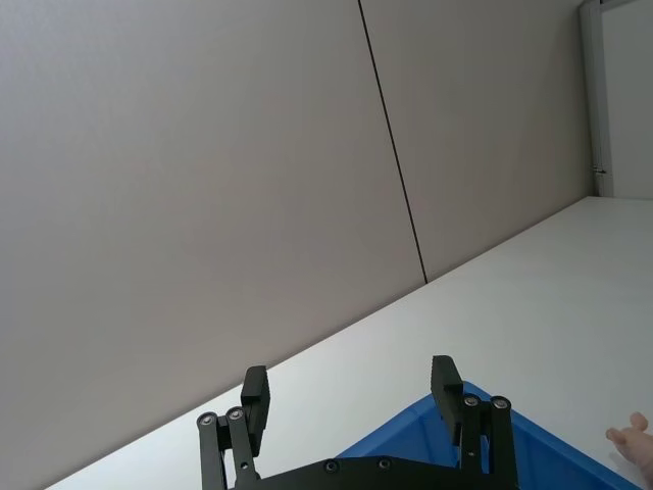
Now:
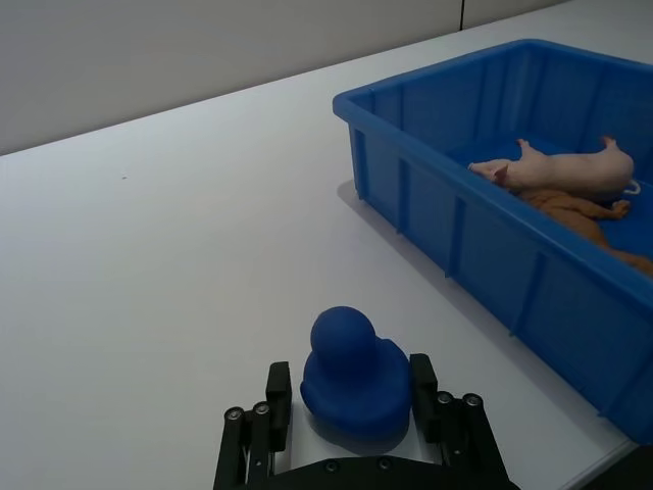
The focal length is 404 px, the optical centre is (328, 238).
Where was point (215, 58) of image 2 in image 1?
[201, 376]
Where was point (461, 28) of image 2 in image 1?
[426, 281]
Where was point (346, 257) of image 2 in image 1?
out of view
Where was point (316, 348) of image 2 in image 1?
out of view
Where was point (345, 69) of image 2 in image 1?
[321, 359]
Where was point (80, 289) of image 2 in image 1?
out of view
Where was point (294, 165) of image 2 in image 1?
out of view
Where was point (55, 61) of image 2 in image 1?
[55, 424]
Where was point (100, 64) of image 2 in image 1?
[96, 414]
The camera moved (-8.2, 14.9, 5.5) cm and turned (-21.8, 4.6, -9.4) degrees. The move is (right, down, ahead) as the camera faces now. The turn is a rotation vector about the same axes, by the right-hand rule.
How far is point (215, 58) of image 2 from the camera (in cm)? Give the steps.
Same point in image 1: (201, 376)
Lens distortion: small
Without the rotation = (201, 376) rotated by (21.8, -4.6, 9.4) degrees = (163, 195)
Shift in y = 195 - 58 = 137 px
Pixels from centre = 195 - 238 = -43 px
Depth = (focal length * move down - pixels from centre * move ahead) / shift = (404 * 14.9 - (-43) * 5.5) / 137 = (6019.6 - (-236.5)) / 137 = 6256.1 / 137 = 45.7 cm
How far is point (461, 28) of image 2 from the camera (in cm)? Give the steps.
Same point in image 1: (426, 281)
Lens distortion: small
Without the rotation = (426, 281) rotated by (21.8, -4.6, 9.4) degrees = (399, 139)
Shift in y = 139 - 28 = 111 px
Pixels from centre = 139 - 238 = -99 px
Depth = (focal length * move down - pixels from centre * move ahead) / shift = (404 * 14.9 - (-99) * 5.5) / 111 = (6019.6 - (-544.5)) / 111 = 6564.1 / 111 = 59.1 cm
